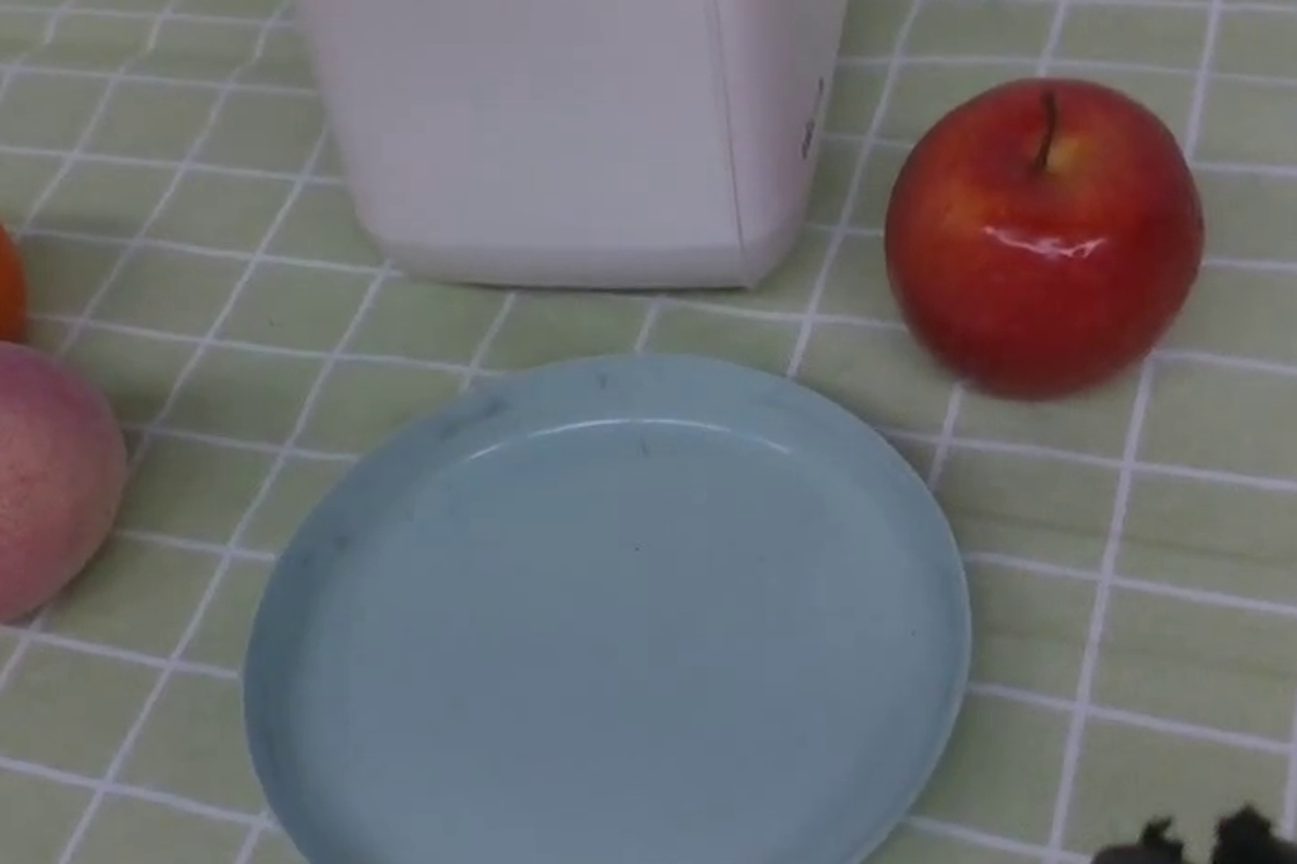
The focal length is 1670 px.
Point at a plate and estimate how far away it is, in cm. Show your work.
Pixel: (611, 641)
Edges: (245, 705), (970, 620)
Apparent span = √((970 − 245)² + (705 − 620)²) = 730 px
Physical span ≈ 18.6 cm
Distance from the camera = focal length × physical span / apparent span = 1670 × 18.6 / 730 = 42.6 cm
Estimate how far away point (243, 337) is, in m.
0.55
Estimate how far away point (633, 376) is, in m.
0.48
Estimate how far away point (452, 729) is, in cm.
43.6
